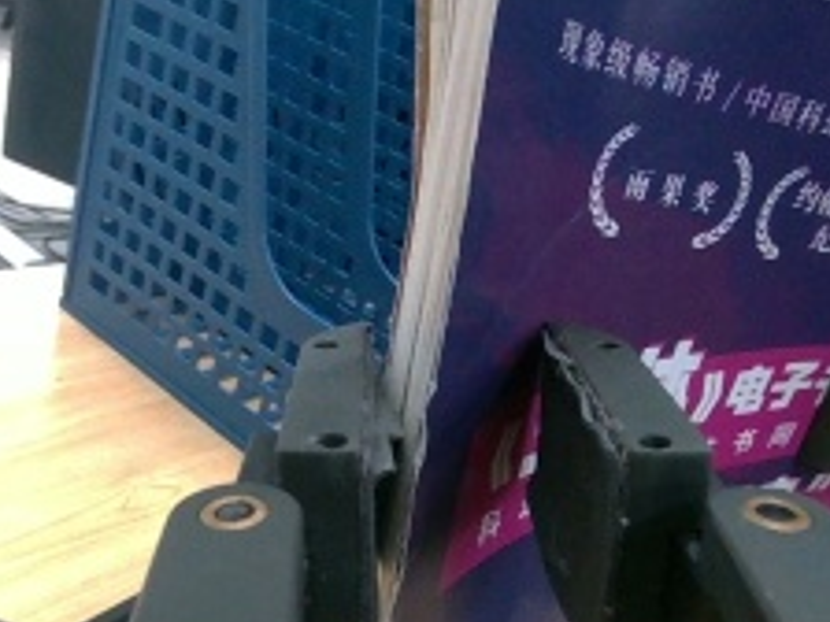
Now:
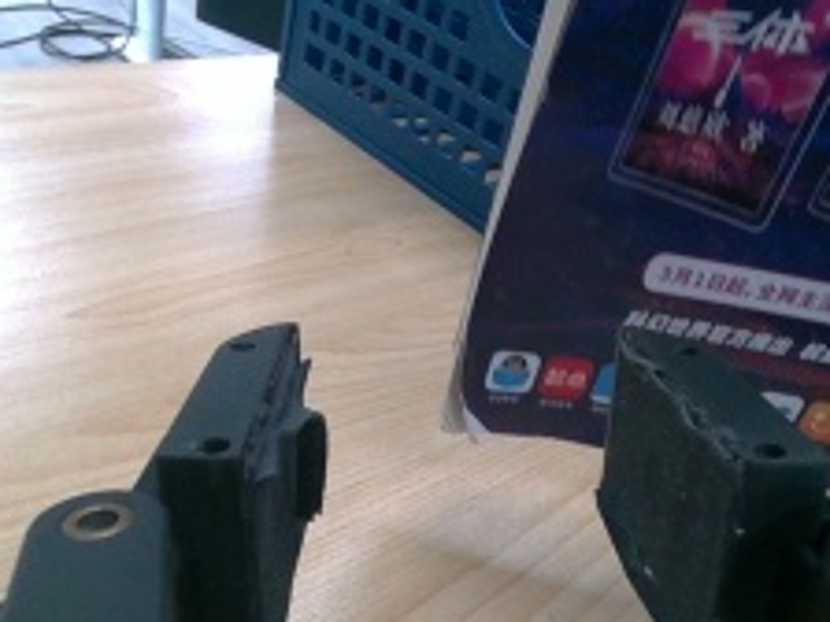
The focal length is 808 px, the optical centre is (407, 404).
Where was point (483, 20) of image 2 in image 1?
[261, 279]
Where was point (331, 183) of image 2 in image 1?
[112, 421]
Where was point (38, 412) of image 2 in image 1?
out of view
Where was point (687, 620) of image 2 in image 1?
on the gripper
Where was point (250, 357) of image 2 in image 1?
on the gripper
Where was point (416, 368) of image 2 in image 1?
out of view
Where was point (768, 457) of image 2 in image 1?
on the gripper
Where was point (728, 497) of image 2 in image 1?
on the gripper
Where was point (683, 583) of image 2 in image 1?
on the gripper
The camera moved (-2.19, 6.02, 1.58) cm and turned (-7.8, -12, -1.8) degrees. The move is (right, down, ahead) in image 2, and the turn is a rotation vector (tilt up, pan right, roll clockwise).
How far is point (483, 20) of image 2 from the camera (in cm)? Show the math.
In image 1: (261, 279)
Lens distortion: small
Corrected for the turn = (261, 279) rotated by (7.8, 12, 1.8) degrees = (436, 164)
Parallax in y = 164 - 20 = 144 px
Pixels from centre = 164 - 404 = -240 px
Depth = (focal length · move down - pixels from centre · move ahead) / parallax = (808 · 6.02 - (-240) · 1.58) / 144 = (4864.16 - (-379.2)) / 144 = 5243.36 / 144 = 36.4 cm
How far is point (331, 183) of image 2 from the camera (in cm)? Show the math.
In image 1: (112, 421)
Lens distortion: small
Corrected for the turn = (112, 421) rotated by (7.8, 12, 1.8) degrees = (293, 306)
Parallax in y = 306 - 183 = 123 px
Pixels from centre = 306 - 404 = -98 px
Depth = (focal length · move down - pixels from centre · move ahead) / parallax = (808 · 6.02 - (-98) · 1.58) / 123 = (4864.16 - (-154.84)) / 123 = 5019 / 123 = 40.8 cm
